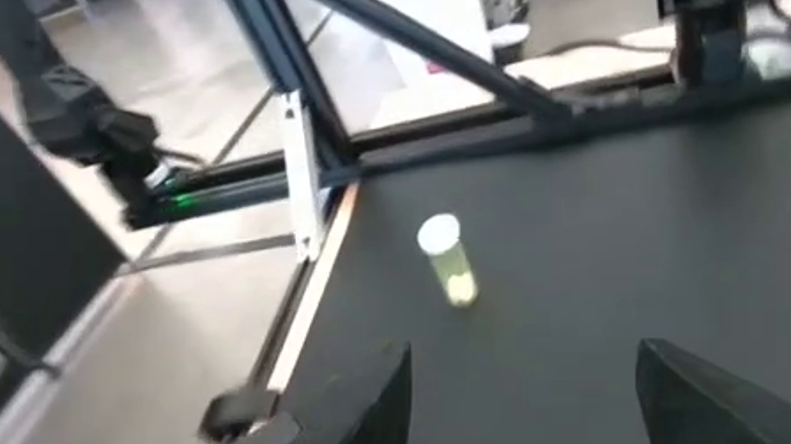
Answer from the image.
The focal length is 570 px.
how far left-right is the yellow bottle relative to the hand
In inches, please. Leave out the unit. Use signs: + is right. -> -0.9
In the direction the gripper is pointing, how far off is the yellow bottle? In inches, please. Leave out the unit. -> 10.2
